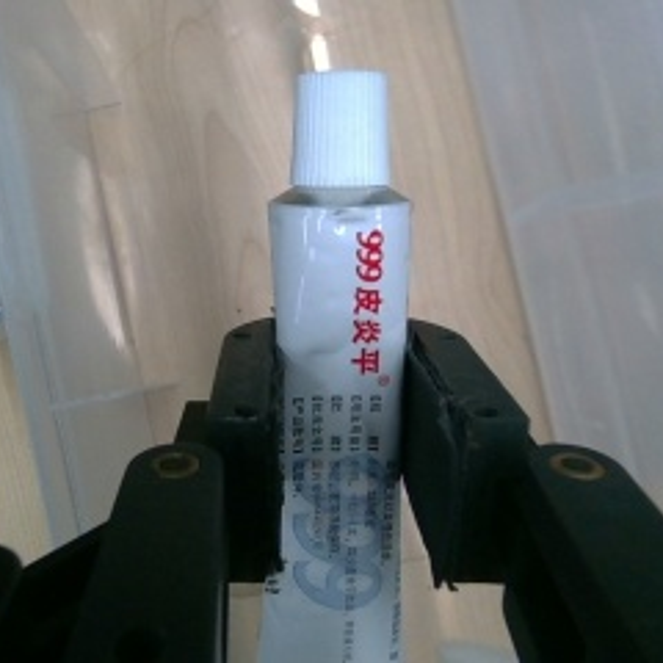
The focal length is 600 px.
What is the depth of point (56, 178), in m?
0.249
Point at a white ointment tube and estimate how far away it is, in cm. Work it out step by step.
Pixel: (338, 214)
Opposite edges: (287, 366), (403, 368)
Size in the image = √((403 − 287)² + (368 − 366)²) = 116 px
True size ≈ 1.8 cm
Depth = focal length × true size / size in the image = 600 × 1.8 / 116 = 9.3 cm
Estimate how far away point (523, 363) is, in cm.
24.9
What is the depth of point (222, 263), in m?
0.249
